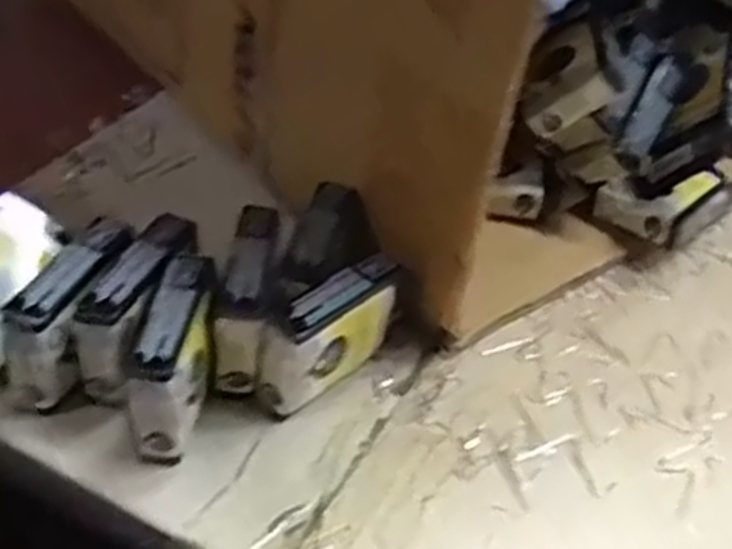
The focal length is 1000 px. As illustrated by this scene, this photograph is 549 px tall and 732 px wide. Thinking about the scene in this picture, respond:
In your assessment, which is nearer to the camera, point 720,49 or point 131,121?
point 720,49

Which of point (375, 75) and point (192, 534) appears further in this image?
point (375, 75)

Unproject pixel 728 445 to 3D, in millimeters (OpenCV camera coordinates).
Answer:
(168, 79, 462)

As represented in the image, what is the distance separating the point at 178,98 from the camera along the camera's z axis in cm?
61.5

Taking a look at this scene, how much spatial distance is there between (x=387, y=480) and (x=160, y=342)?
115mm

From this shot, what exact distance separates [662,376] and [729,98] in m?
0.15

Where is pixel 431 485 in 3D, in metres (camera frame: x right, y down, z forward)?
(0.028, 0.091, 0.431)

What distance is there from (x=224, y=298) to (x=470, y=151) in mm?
121

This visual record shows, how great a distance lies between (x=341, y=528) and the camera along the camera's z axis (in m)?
0.41

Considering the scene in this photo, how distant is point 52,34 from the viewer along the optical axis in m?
0.67

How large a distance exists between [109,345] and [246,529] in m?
0.10

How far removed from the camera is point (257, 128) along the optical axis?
550mm

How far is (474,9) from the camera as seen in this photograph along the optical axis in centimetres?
39.6

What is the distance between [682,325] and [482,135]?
181 mm

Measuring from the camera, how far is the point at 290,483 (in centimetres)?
42.4

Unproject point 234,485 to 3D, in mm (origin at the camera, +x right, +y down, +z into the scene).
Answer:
(-55, 88, 420)

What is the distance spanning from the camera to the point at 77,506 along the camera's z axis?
0.42 metres

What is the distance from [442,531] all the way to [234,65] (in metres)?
0.28

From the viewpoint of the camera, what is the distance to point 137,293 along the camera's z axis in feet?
1.39

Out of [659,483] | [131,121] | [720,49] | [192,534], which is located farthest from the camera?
[131,121]

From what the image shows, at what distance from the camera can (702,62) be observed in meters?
0.55

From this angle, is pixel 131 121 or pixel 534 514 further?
pixel 131 121

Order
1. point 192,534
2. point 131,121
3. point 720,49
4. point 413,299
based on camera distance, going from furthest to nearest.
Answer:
point 131,121, point 720,49, point 413,299, point 192,534
